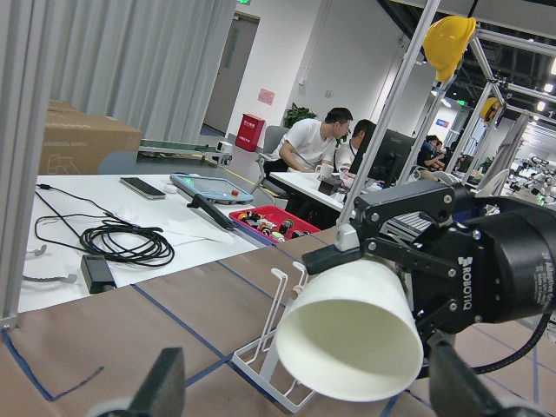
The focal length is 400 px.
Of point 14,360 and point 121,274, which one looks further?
point 121,274

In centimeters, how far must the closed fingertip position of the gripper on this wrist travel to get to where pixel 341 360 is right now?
9.0

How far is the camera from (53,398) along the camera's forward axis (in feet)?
1.57

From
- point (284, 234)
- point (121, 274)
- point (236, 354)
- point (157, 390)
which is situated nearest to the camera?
point (157, 390)

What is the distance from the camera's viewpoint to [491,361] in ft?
3.10

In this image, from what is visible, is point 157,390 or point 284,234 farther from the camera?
point 284,234

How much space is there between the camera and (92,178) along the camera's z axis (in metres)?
1.34

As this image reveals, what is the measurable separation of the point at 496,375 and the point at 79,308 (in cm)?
86.8

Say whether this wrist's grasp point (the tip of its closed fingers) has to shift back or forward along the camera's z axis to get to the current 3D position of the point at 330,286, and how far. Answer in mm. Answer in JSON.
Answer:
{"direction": "forward", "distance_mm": 67}

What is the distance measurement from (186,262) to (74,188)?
466 millimetres

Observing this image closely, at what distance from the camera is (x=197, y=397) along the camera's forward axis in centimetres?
55.9

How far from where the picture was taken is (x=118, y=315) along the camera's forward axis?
0.65 metres

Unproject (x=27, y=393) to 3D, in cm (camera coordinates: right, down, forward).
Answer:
(-29.9, 21.7, 47.4)

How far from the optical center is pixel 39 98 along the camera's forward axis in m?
0.45

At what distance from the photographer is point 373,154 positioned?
1.40 m

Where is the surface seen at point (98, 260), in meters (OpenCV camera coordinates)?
(-0.390, 0.107, 0.865)

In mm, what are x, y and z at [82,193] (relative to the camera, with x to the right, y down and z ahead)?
(-594, -51, 1207)

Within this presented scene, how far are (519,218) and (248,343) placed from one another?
531 millimetres

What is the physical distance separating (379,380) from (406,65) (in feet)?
4.11

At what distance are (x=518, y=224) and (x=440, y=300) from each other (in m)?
0.07

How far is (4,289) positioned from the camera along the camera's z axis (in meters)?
0.51

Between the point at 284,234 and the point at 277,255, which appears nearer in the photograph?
the point at 277,255

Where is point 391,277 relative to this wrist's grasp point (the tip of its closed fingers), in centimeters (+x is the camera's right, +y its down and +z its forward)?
(5.5, -1.7, 8.4)

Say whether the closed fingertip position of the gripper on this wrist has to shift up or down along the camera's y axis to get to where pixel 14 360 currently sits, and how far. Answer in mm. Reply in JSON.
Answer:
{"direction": "down", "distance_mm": 133}

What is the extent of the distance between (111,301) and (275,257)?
1.578 feet

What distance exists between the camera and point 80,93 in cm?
350.9

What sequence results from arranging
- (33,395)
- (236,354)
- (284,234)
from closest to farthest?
(33,395)
(236,354)
(284,234)
